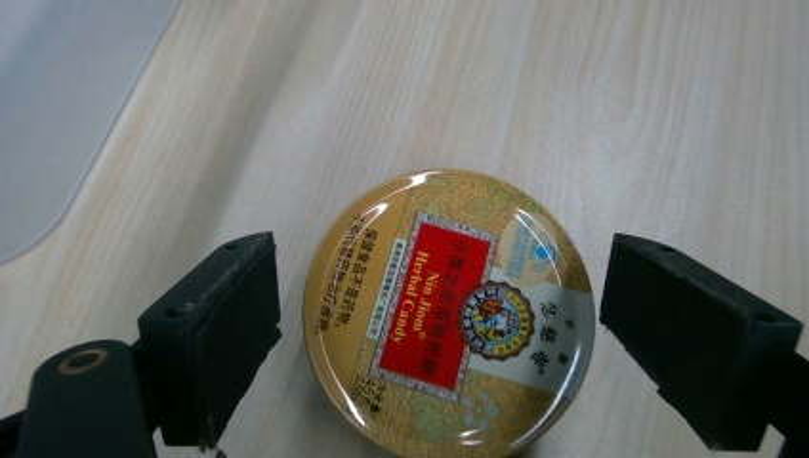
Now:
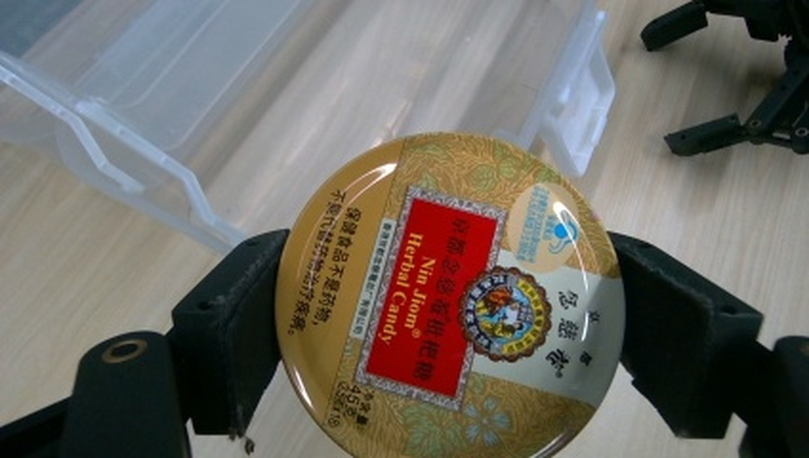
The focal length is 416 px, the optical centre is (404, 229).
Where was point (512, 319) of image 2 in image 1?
moved
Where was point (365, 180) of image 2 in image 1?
moved
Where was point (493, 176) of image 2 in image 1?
moved
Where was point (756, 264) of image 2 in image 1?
[664, 34]
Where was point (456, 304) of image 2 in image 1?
moved
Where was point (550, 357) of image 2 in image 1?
moved
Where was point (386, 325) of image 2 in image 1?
moved
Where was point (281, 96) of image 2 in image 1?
out of view
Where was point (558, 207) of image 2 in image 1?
moved
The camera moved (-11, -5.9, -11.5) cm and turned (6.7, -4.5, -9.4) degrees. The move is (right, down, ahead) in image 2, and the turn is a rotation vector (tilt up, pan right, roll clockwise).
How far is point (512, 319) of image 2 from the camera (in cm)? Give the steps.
Same point in image 1: it moved, so can't triangulate
Estimated depth ≈ 7.7 cm
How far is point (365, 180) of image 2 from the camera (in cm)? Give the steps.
Same point in image 1: it moved, so can't triangulate
Estimated depth ≈ 8.1 cm
